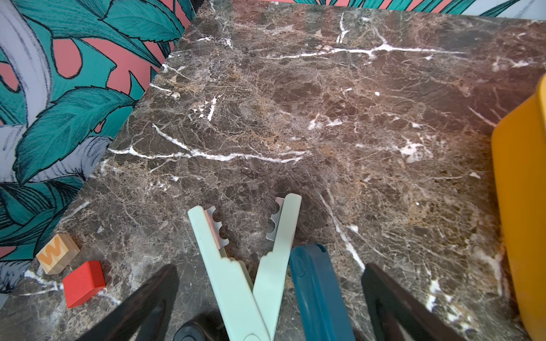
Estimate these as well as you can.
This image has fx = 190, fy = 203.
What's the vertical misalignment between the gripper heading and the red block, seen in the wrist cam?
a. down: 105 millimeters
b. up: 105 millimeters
a
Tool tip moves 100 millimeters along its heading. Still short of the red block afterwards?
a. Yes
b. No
b
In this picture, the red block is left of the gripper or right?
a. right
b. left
b
